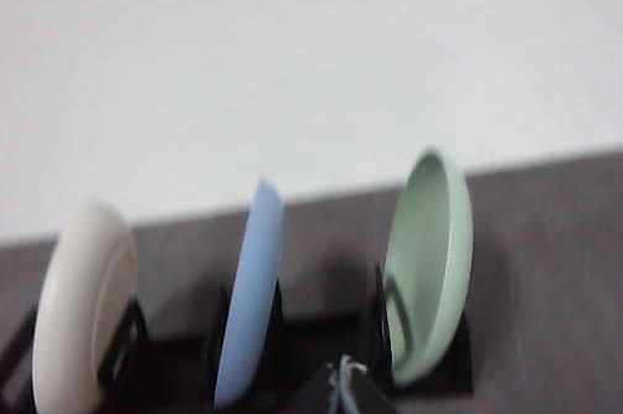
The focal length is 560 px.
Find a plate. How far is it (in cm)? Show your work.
Location: (431, 241)
Edge pixels: (411, 382), (443, 157)
Size in the image = √((443 − 411)² + (382 − 157)²) = 227 px
Physical size ≈ 18.3 cm
Distance = focal length × physical size / size in the image = 560 × 18.3 / 227 = 45.1 cm
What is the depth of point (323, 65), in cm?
71.8
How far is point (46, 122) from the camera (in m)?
0.74
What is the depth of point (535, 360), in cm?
50.0
